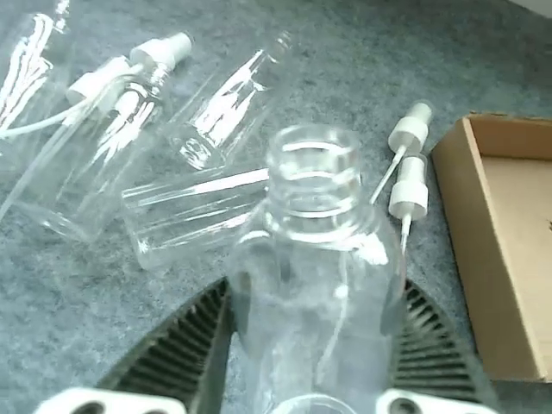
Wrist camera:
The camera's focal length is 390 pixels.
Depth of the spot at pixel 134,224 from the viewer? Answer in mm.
roughly 217 millimeters
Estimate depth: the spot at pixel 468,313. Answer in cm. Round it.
roughly 23 centimeters
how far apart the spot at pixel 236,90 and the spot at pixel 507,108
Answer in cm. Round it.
roughly 22 centimeters
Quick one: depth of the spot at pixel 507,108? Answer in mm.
roughly 319 millimeters
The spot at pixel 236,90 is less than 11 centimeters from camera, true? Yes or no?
no
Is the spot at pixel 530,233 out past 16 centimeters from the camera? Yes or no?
yes
